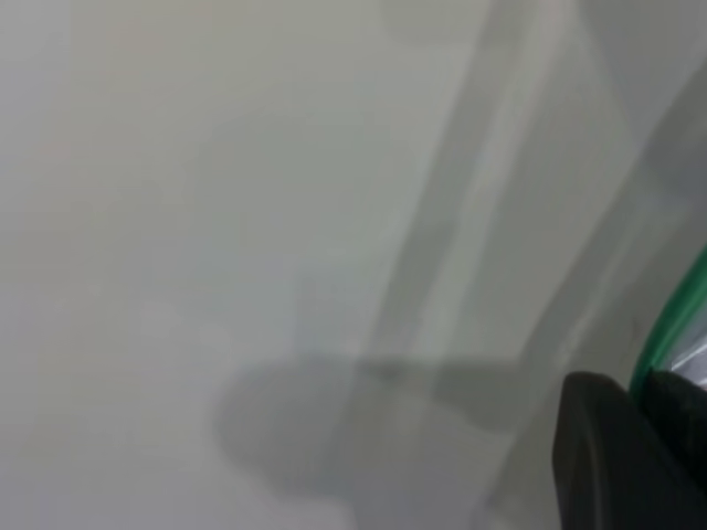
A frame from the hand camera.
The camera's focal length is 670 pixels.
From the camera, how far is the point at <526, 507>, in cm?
17.7
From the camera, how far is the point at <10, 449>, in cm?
18.1
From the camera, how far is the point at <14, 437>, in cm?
18.1
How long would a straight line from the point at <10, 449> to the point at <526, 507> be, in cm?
13.6
